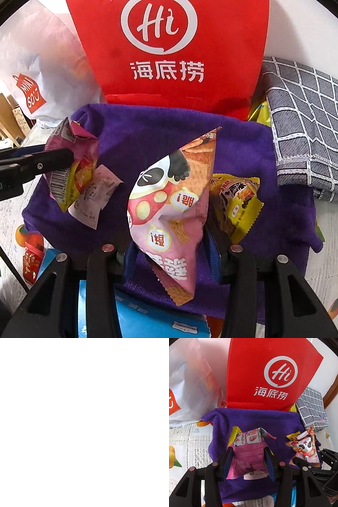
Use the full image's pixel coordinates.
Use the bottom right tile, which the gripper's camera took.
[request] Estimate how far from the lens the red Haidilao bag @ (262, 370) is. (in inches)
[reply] About 5.3in.
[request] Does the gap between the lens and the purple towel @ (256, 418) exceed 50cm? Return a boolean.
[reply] False
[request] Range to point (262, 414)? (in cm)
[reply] About 22.9cm.
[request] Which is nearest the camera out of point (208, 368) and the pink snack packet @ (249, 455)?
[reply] The pink snack packet @ (249, 455).
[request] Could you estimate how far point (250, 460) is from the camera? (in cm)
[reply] About 9.5cm.
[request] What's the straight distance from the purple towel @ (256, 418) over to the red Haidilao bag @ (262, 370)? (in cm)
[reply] About 13.5cm.
